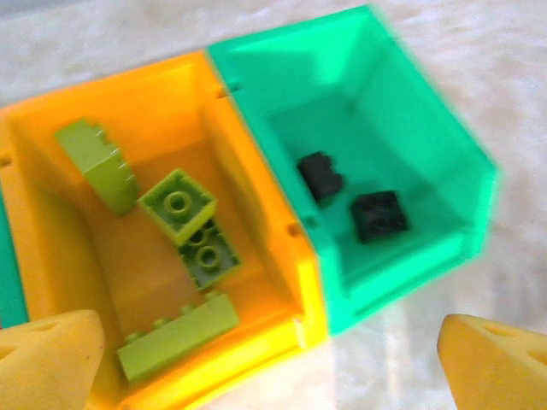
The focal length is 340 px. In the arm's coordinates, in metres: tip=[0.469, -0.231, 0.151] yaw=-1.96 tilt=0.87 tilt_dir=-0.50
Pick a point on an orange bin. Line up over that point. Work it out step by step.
Orange bin: at (129, 75)
Where the gripper would land: (248, 341)
Offset right in the image ≈ -0.075 m
Offset up in the image ≈ 0.137 m
Image right, in the arm's axes = (cos(yaw), sin(yaw)) = (cos(-1.96), sin(-1.96)) = (-0.379, -0.925)
Image up, in the arm's axes = (-sin(yaw), cos(yaw)) = (0.925, -0.379)
Move = offset right × image right + offset up × image up = -0.075 × (-0.379, -0.925) + 0.137 × (0.925, -0.379) = (0.155, 0.017) m
Target = tip + move = (0.469, -0.231) + (0.155, 0.017) = (0.624, -0.214) m
Distance to move = √(0.155² + 0.017²) = 0.156 m
Lined up before moving (within 0.02 m)? 0.156 ≥ 0.02, so no
